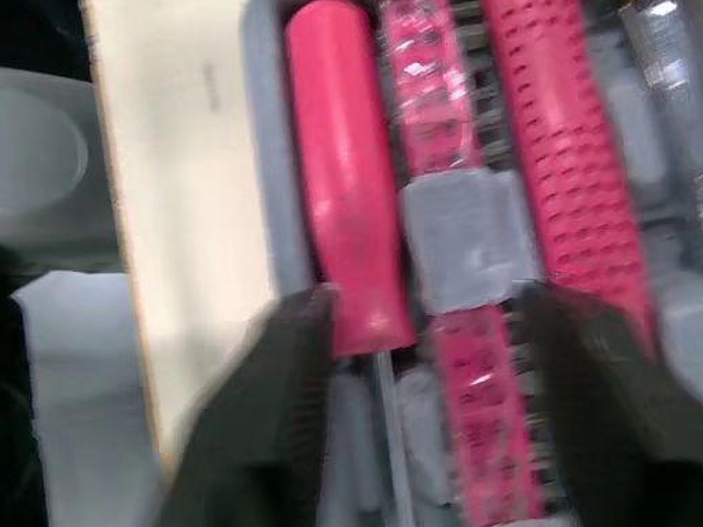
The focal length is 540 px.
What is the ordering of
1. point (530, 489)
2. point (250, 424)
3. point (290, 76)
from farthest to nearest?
1. point (290, 76)
2. point (530, 489)
3. point (250, 424)

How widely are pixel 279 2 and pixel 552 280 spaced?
0.304 feet

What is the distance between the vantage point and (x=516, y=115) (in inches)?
4.80

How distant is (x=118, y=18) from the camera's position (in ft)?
0.506

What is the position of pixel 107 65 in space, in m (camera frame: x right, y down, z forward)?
(-0.068, -0.056, 0.153)

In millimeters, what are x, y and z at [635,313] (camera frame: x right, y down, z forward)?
(60, 11, 111)

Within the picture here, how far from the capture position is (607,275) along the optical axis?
112mm

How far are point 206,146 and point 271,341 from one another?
0.086 metres

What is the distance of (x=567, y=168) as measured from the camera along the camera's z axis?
116mm

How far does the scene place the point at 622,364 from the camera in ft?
0.210

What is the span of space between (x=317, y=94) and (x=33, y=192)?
0.527 ft

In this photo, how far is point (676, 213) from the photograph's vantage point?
11.8cm

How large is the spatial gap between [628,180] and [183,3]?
0.418 ft

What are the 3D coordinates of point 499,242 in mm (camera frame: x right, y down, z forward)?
(33, -5, 117)

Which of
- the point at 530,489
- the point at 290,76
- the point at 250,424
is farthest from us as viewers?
the point at 290,76

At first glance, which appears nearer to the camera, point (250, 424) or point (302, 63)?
point (250, 424)

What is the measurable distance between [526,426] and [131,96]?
0.132 m

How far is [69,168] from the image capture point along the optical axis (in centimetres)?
23.8

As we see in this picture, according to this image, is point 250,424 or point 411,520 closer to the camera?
point 250,424

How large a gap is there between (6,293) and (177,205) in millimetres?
158

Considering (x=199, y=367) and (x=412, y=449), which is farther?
(x=199, y=367)

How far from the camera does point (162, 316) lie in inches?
5.57

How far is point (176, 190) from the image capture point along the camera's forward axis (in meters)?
0.145
